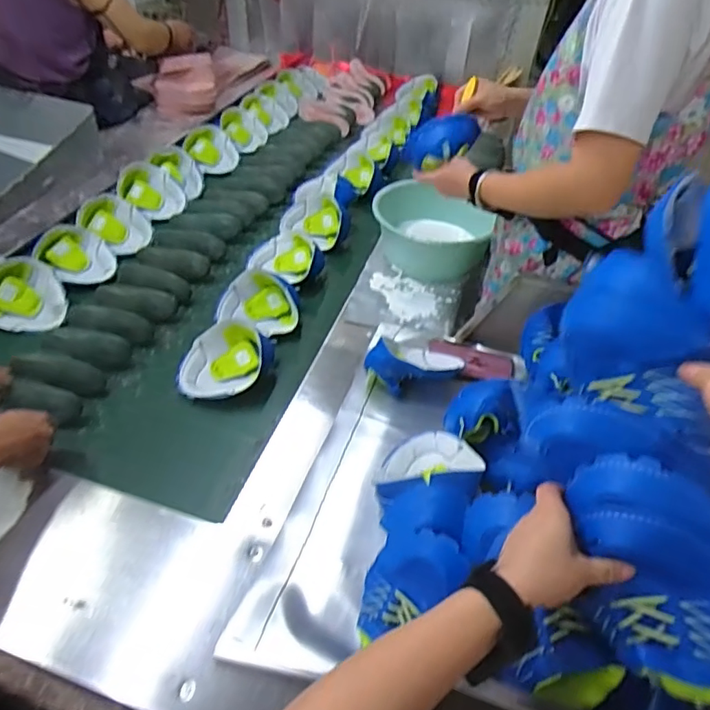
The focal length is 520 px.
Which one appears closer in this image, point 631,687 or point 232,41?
point 631,687

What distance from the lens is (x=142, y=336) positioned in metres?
1.11

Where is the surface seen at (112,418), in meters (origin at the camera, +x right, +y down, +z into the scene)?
(-0.451, 0.120, 0.957)

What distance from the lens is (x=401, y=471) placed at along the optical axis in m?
0.82

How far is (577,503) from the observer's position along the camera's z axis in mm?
448

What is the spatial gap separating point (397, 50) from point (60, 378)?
1831mm

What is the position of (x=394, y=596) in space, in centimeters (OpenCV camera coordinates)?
(4.7, 29.0, 60.2)

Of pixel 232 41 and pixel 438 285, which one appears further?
pixel 232 41

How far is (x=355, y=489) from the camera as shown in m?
0.85

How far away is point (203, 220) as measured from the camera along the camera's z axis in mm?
1347

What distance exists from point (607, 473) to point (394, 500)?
0.32 metres

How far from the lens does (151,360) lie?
103.2 centimetres

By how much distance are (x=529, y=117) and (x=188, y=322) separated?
30.49 inches

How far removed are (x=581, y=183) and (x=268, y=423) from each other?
0.65 meters

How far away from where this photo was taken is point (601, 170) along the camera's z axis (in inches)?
29.13

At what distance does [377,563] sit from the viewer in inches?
25.89

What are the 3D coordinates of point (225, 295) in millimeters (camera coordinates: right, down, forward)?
(-280, -124, 1131)

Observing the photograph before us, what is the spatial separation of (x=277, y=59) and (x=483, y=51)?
0.81 metres

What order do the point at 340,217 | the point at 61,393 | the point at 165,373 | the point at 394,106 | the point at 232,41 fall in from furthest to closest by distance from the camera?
the point at 232,41 → the point at 394,106 → the point at 340,217 → the point at 165,373 → the point at 61,393

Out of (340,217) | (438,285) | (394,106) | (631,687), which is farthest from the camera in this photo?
(394,106)

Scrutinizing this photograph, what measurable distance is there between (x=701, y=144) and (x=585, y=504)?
0.64m

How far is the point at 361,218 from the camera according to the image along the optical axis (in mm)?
1502

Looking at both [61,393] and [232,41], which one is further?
[232,41]
